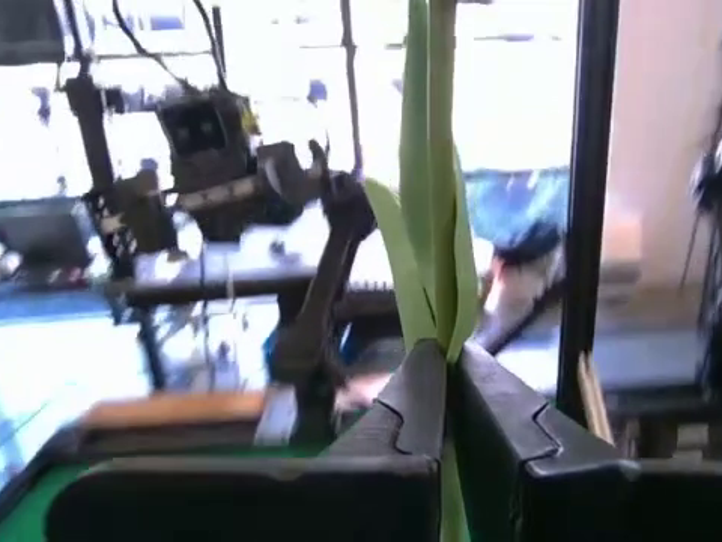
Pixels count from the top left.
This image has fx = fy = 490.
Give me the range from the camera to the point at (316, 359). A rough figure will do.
62 centimeters
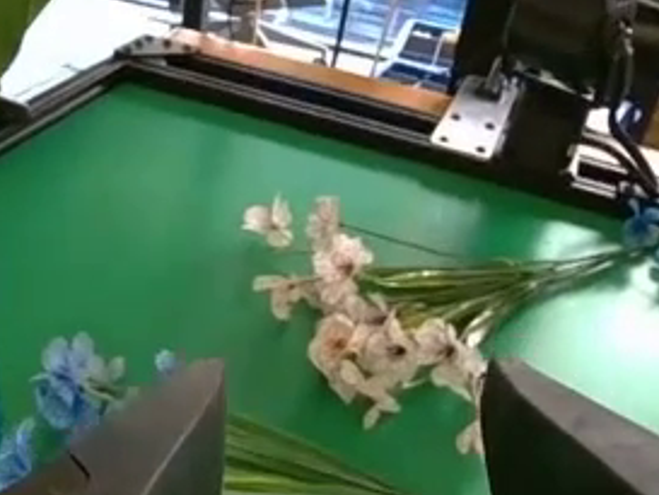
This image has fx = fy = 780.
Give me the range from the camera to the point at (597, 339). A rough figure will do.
48 centimeters
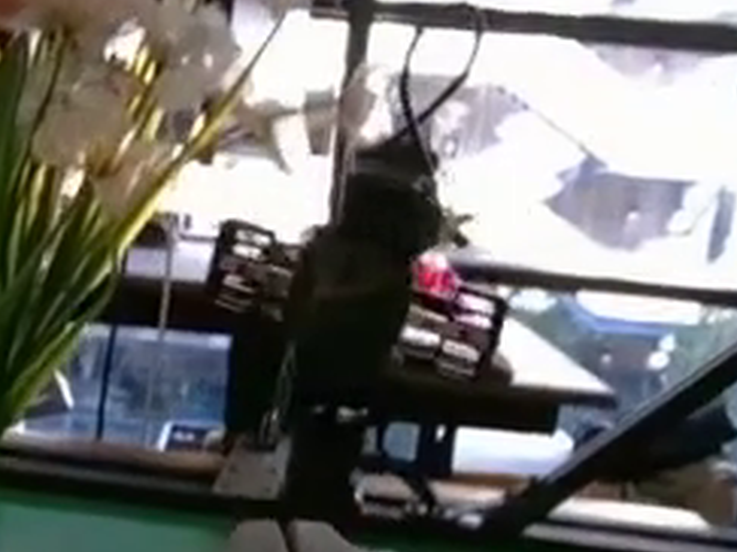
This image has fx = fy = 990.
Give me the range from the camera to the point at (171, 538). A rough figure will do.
69 centimeters
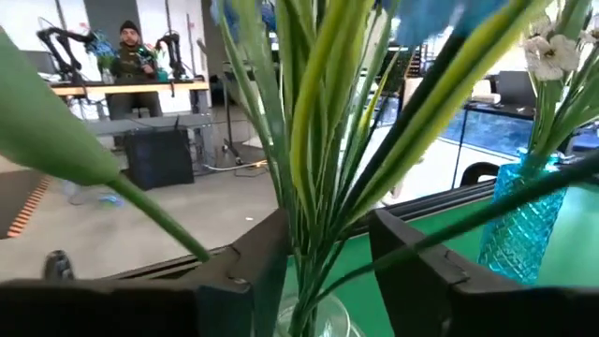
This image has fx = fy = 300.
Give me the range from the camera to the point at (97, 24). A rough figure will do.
311 centimeters
